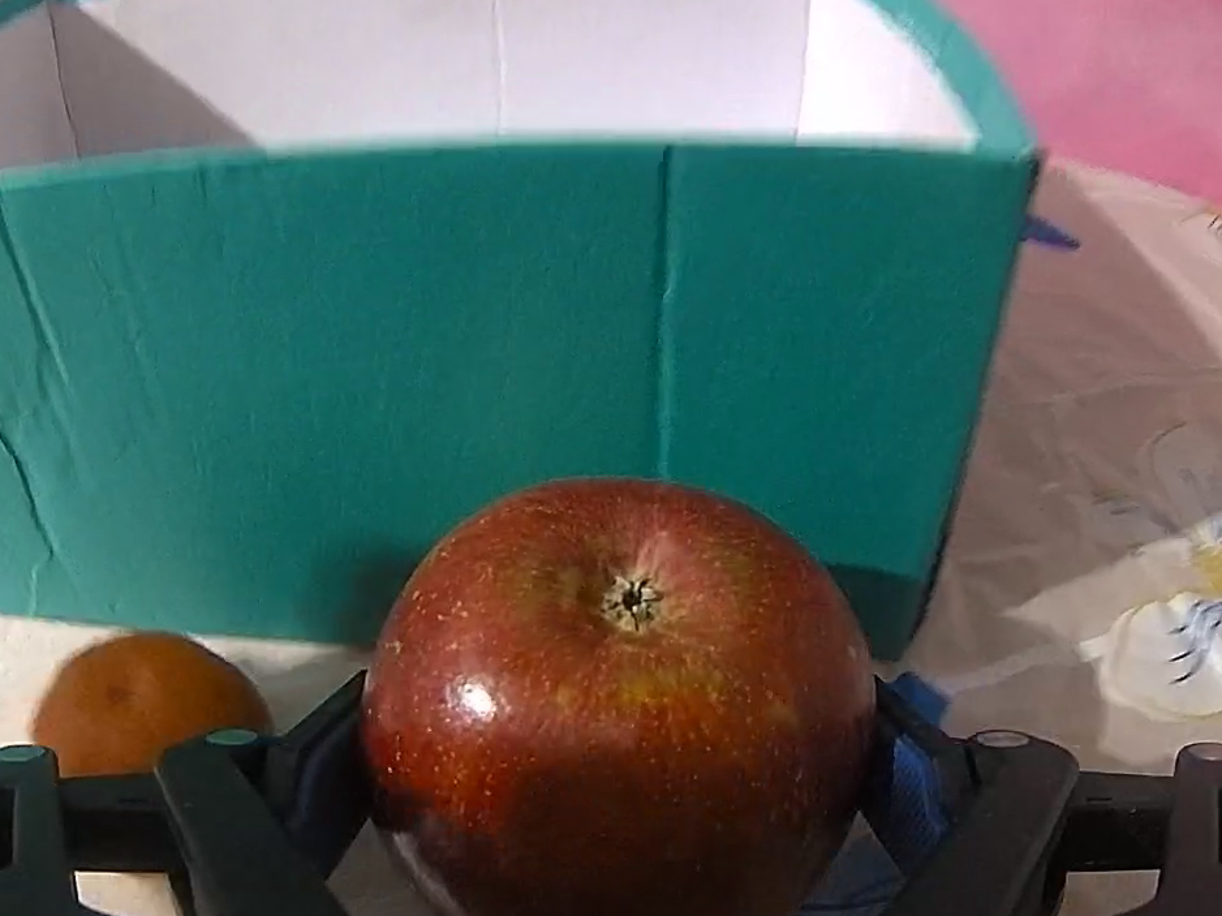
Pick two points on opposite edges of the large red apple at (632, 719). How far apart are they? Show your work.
Real span ≈ 5.8 cm
Edges: (362, 719), (872, 719)
Span in pixels = 872 - 362 = 510 px
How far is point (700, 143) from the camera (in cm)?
12.2
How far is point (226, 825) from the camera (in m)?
0.075
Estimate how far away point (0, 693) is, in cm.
17.9
